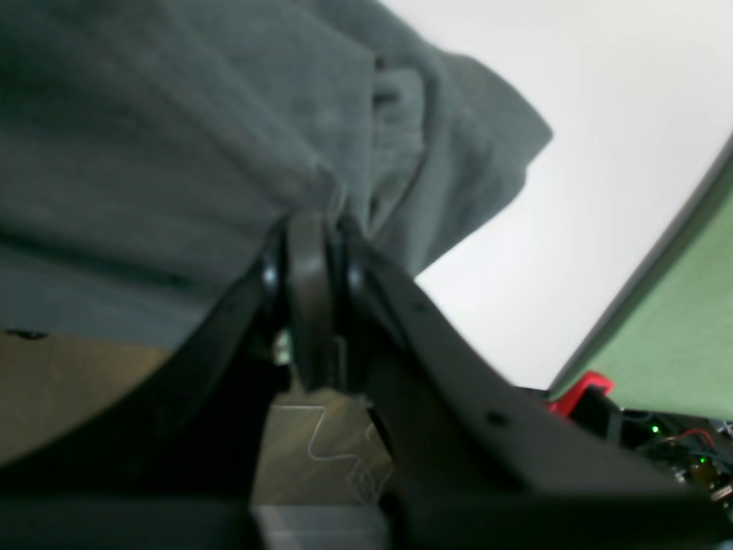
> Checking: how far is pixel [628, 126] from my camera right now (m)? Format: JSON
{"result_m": 0.202}
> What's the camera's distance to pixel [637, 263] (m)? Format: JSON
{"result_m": 0.254}
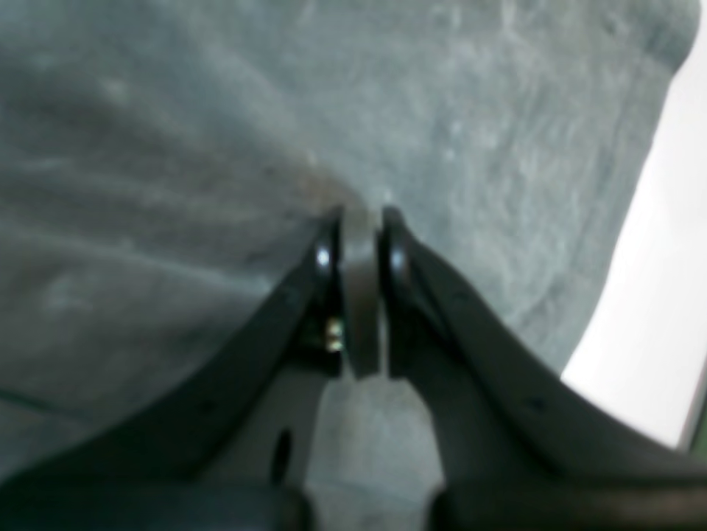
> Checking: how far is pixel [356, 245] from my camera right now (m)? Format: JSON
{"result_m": 0.094}
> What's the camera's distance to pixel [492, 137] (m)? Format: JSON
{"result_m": 0.131}
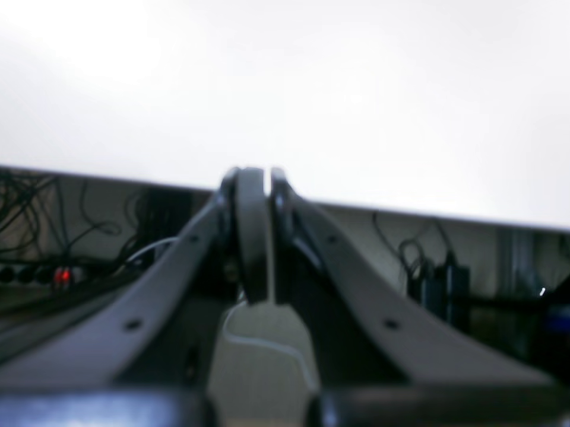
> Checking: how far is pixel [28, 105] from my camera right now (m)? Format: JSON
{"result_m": 0.154}
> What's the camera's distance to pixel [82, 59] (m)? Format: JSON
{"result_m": 0.161}
